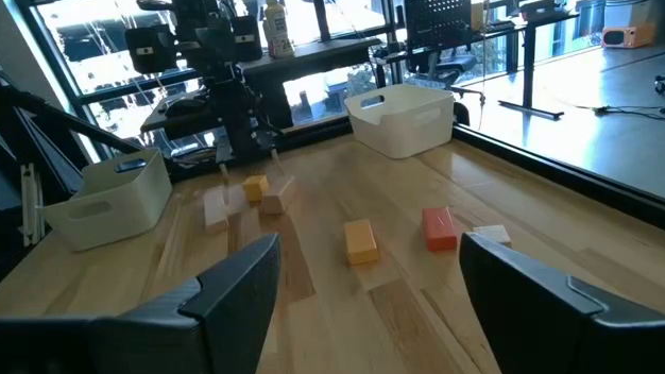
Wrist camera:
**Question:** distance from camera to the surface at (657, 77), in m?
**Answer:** Roughly 2.987 m

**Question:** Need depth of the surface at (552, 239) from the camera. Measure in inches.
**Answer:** Roughly 13.0 in

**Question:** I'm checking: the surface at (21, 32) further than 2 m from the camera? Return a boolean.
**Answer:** True

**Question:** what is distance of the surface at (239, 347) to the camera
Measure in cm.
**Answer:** Roughly 7.5 cm

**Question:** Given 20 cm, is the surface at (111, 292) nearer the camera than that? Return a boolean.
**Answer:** False

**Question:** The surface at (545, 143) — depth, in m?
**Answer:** Roughly 2.445 m

